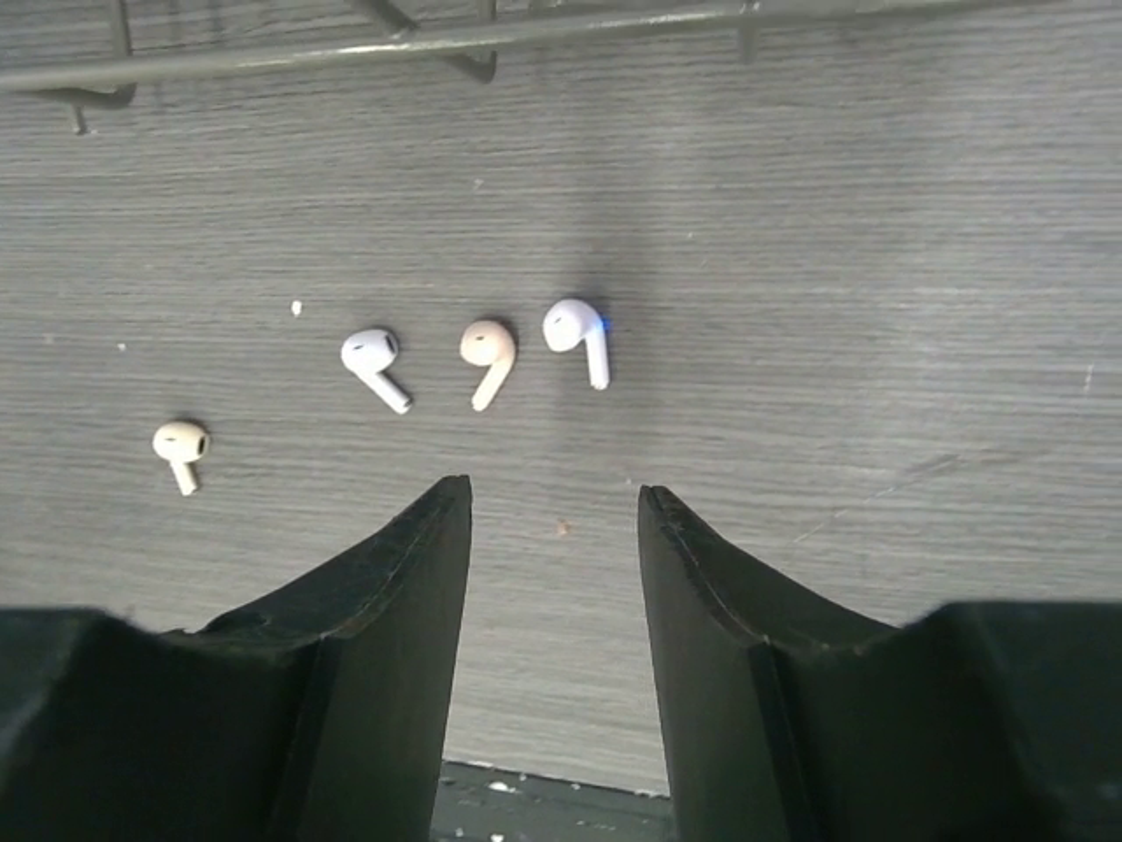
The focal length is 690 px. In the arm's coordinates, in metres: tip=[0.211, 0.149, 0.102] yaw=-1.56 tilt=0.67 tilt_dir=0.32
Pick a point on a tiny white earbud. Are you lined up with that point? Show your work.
Tiny white earbud: pixel (488, 342)
Spot straight below the gripper: (616, 413)
Error right in the picture: about -0.041 m
Error up in the picture: about 0.024 m
Picture right, in the arm's axes = (cos(yaw), sin(yaw)) = (cos(-1.56), sin(-1.56)) = (0.011, -1.000)
Picture up, in the arm's axes = (-sin(yaw), cos(yaw)) = (1.000, 0.011)
Move = error right * picture right + error up * picture up = -0.041 * (0.011, -1.000) + 0.024 * (1.000, 0.011) = (0.024, 0.041) m
New position = tip + move = (0.211, 0.149) + (0.024, 0.041) = (0.235, 0.190) m
Length of the move = sqrt(0.024^2 + 0.041^2) = 0.048 m
Lined up (within 0.02 m)? 0.048 >= 0.02, so no
